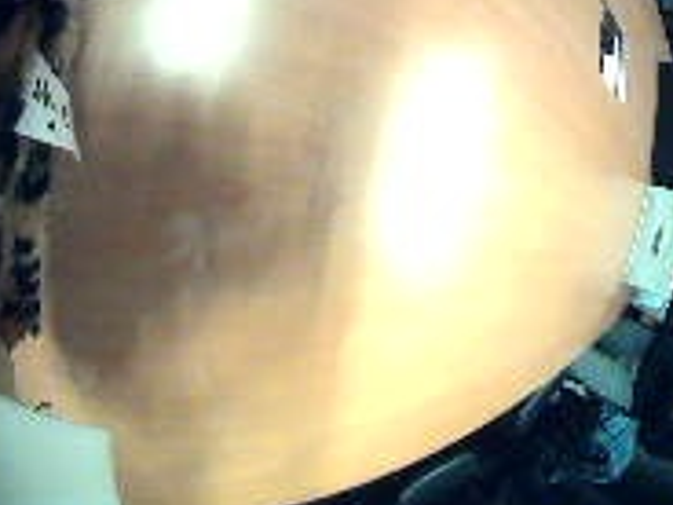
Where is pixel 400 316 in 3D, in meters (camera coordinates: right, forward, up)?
(0.052, 0.222, -0.054)

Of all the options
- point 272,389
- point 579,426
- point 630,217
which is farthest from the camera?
point 579,426

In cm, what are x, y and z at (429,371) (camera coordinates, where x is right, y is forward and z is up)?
(9.5, 26.6, -12.8)

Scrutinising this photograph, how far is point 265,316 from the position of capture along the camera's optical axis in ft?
0.586

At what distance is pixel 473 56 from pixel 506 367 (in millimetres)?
413

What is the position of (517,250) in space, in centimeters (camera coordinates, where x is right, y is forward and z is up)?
(19.8, 25.9, 0.1)

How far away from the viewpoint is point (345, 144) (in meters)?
0.159

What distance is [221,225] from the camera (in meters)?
0.151

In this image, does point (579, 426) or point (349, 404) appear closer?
point (349, 404)

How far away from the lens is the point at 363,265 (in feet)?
0.632

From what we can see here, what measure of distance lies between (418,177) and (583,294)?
0.511 m

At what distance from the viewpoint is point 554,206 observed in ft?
0.867

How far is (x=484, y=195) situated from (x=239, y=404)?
26.4cm

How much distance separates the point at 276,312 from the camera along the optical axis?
0.180m

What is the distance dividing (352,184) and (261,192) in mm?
56

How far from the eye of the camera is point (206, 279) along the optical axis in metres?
0.157

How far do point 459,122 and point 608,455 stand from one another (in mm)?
2129

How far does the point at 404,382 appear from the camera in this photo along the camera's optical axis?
256 mm

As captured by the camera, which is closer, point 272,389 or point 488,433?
point 272,389

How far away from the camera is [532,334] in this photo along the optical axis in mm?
350

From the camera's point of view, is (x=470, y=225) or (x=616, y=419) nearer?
(x=470, y=225)

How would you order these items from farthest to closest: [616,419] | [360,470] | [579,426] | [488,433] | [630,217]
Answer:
[488,433]
[579,426]
[616,419]
[630,217]
[360,470]

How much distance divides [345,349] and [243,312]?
8.6 centimetres
